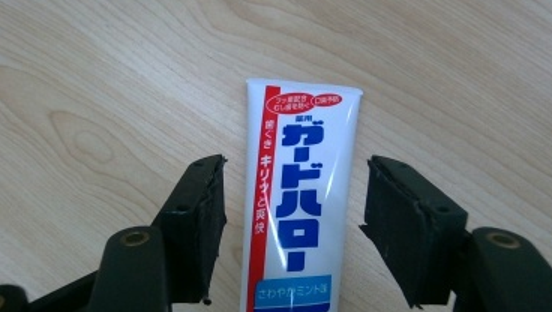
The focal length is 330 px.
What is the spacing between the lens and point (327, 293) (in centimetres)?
14.8

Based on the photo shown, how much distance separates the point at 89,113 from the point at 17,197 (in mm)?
58

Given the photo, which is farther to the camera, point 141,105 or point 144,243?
point 141,105

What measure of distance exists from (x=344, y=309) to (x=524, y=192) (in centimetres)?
11.1

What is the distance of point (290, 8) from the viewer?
19.0 centimetres

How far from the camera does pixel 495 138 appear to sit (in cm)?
17.6

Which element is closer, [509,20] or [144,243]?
[144,243]

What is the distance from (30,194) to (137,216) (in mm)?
60

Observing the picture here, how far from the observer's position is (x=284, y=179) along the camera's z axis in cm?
15.0

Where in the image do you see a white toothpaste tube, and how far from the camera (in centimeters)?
(296,189), 14.9 centimeters

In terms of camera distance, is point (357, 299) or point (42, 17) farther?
point (42, 17)

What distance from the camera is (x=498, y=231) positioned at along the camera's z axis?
70 mm

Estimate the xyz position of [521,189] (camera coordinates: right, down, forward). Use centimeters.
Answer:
(12.7, 1.8, 17.1)

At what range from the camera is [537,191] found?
17.1cm

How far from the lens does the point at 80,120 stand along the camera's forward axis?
17.7 cm

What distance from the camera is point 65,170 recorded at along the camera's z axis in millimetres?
172

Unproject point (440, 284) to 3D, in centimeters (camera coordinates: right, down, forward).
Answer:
(3.7, 2.9, 7.4)

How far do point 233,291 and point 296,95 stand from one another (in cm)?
10.4
